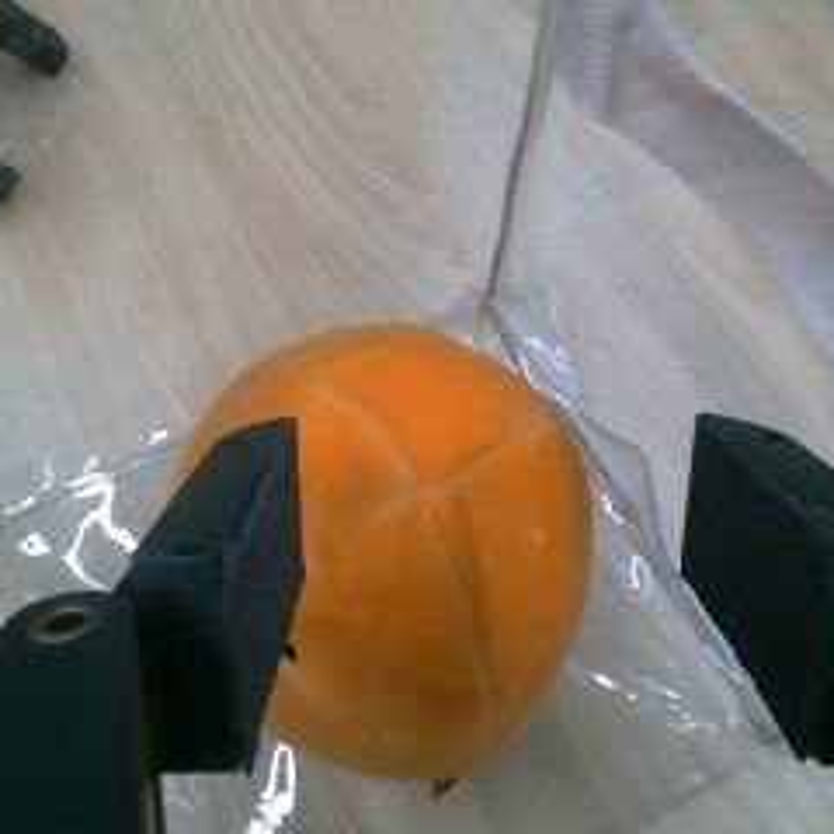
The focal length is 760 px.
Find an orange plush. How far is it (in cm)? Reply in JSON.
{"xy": [450, 512], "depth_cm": 14.8}
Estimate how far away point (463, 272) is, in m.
0.32
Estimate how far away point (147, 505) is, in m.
0.28
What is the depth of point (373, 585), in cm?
14.6
